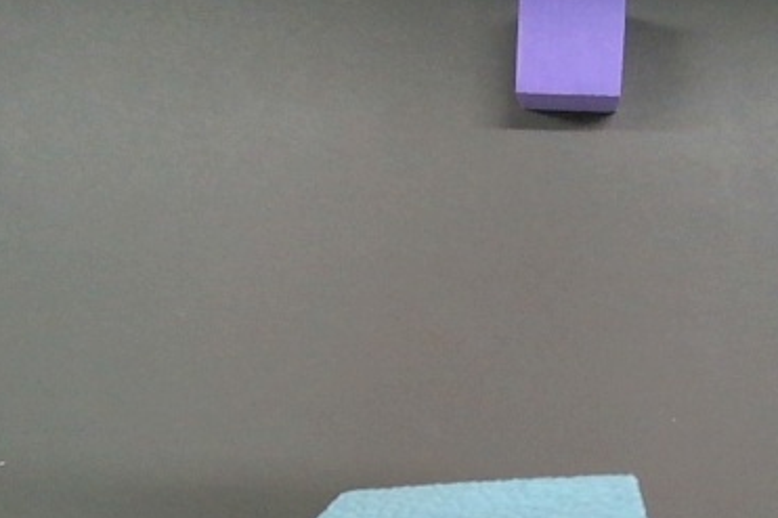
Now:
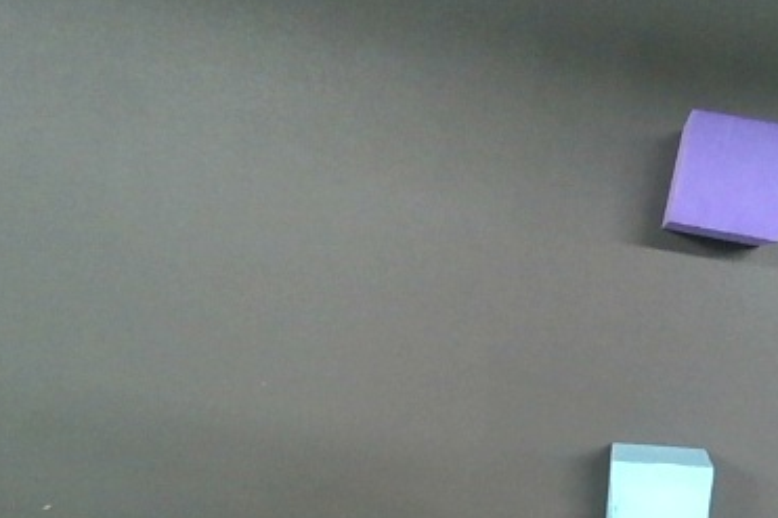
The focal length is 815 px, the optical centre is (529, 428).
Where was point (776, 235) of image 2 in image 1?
[616, 90]
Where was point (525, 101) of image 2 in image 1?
[377, 7]
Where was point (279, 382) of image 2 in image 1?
[195, 310]
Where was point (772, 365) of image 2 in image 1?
[644, 223]
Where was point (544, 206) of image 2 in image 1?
[410, 105]
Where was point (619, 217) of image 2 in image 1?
[481, 104]
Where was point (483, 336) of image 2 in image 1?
[374, 237]
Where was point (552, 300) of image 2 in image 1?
[432, 193]
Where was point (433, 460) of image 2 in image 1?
[347, 361]
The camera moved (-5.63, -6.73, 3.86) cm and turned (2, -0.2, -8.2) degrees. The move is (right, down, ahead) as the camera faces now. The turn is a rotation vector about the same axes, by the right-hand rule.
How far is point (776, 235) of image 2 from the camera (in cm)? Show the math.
In image 1: (616, 90)
Lens distortion: small
Without the rotation = (616, 90) rotated by (-2, 0.2, 8.2) degrees = (662, 138)
Disparity in x = 662 - 776 = -114 px
Pixels from centre = 662 - 529 = 133 px
Depth = (focal length * move right - pixels from centre * move ahead) / disparity = (815 * (-5.63) - 133 * 3.86) / (-114) = (-4588.45 - 513.38) / (-114) = -5101.83 / (-114) = 44.8 cm
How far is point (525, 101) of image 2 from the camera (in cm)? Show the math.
In image 1: (377, 7)
Lens distortion: small
Without the rotation = (377, 7) rotated by (-2, 0.2, 8.2) degrees = (441, 26)
Disparity in x = 441 - 525 = -84 px
Pixels from centre = 441 - 529 = -88 px
Depth = (focal length * move right - pixels from centre * move ahead) / disparity = (815 * (-5.63) - (-88) * 3.86) / (-84) = (-4588.45 - (-339.68)) / (-84) = -4248.77 / (-84) = 50.6 cm
